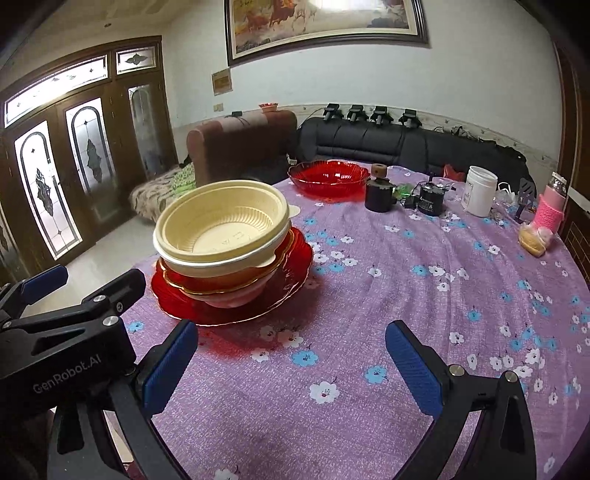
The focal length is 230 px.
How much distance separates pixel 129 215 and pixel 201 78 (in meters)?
1.997

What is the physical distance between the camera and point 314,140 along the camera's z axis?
1.541m

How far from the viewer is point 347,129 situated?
138.7cm

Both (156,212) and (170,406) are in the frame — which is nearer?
(170,406)

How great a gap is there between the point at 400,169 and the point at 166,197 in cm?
181.2

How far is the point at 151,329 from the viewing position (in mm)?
226

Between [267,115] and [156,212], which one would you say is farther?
[156,212]

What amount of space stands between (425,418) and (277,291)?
0.625 feet

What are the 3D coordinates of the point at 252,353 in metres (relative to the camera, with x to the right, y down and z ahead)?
(-0.039, 0.099, 0.209)

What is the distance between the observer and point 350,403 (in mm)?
161

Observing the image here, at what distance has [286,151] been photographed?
171.9cm

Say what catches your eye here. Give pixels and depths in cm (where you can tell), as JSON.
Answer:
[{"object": "dark jar", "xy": [378, 192], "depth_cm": 41.1}, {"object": "white tub", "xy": [479, 190], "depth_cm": 37.2}, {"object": "pink-sleeved bottle", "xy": [551, 207]}]

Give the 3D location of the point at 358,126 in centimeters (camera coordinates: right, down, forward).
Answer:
(47.2, -90.3, 136.1)

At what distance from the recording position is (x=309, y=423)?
149 mm

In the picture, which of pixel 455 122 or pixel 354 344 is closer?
pixel 354 344

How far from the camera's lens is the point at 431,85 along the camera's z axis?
1013mm

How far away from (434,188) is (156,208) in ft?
7.109

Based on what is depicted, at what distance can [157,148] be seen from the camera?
8.318ft
